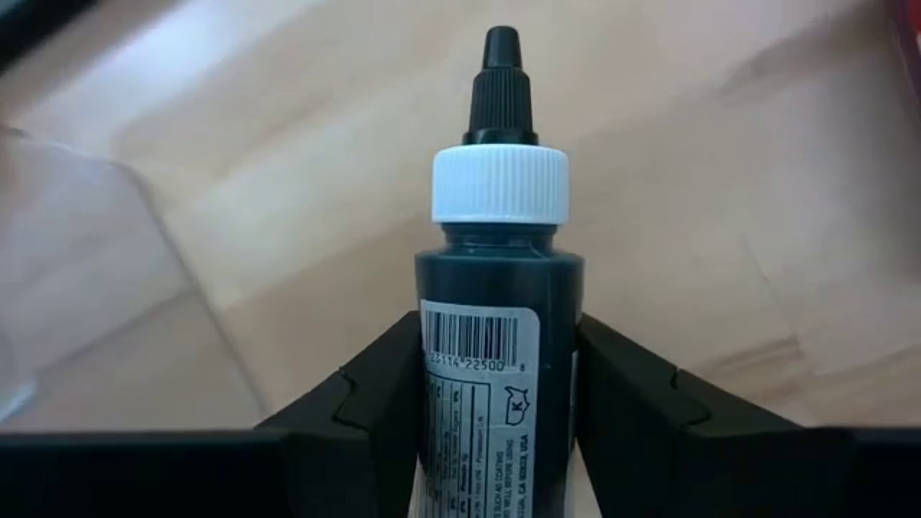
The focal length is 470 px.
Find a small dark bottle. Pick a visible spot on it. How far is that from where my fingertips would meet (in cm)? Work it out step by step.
Where the fingertips would meet: at (503, 338), depth ~ 10.9 cm
Small dark bottle: at (500, 285), depth ~ 7.9 cm
Ahead = object depth - fingertip depth = 7.9 - 10.9 = -3.0 cm
Right of the fingertips ~ -0.3 cm
Down from the fingertips ~ -1.4 cm
Straight-line distance = sqrt(ahead**2 + right**2 + down**2) = sqrt((-3.0)**2 + (-0.3)**2 + (-1.4)**2) = 3.3 cm
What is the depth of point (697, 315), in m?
0.152
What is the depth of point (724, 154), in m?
0.150
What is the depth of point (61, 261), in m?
0.226
